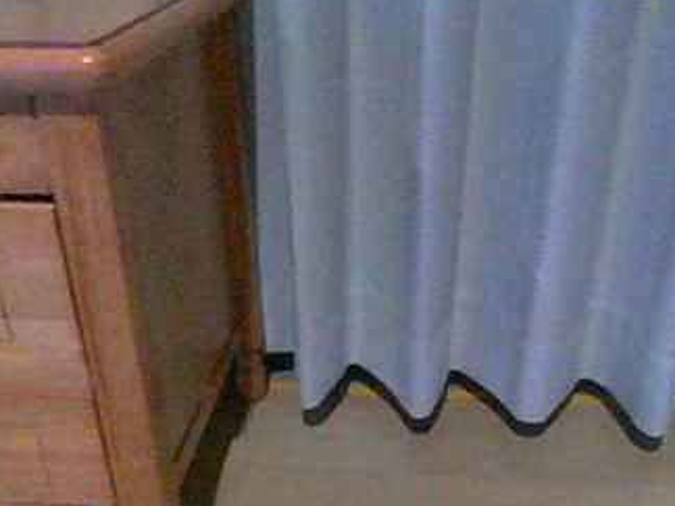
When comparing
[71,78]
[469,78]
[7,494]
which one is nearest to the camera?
[71,78]

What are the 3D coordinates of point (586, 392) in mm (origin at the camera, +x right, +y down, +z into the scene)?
(329, 183, 1066)

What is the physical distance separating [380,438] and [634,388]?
1.014 ft

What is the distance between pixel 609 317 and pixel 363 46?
0.401 meters

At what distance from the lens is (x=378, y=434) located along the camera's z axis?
101.5 cm

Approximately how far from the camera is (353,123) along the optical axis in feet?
2.852

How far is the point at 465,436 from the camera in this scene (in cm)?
100.5

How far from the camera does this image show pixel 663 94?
31.76 inches

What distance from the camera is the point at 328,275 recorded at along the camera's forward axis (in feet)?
3.010

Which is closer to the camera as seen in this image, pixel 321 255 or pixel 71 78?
pixel 71 78

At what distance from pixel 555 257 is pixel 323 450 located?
0.361 metres

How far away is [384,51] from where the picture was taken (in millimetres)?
833

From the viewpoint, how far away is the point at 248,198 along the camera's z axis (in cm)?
91.5

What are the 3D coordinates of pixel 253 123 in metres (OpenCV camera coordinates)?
(-0.087, -0.132, 0.894)

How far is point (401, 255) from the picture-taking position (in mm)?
913

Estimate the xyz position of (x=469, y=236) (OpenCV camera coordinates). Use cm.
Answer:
(14.4, -1.7, 90.4)

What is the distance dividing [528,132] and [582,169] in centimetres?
7.2

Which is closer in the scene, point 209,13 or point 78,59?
point 78,59

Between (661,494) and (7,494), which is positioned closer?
(7,494)

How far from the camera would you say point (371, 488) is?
0.917 m

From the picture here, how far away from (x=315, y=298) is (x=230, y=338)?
0.365 ft

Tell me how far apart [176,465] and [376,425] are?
1.349 ft

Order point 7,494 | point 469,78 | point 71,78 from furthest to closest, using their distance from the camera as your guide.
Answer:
1. point 469,78
2. point 7,494
3. point 71,78
